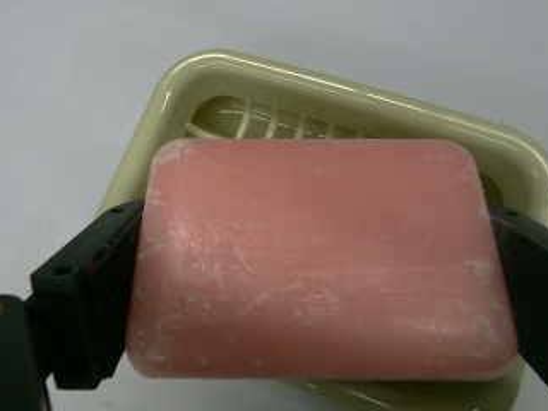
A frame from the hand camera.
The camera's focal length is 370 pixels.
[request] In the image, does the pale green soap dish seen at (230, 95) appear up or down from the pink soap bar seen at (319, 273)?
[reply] up
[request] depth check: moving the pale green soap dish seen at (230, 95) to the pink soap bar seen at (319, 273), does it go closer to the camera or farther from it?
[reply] closer
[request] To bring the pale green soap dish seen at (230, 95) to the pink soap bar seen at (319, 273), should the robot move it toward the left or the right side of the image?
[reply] right
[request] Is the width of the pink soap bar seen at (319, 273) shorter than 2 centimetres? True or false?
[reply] false
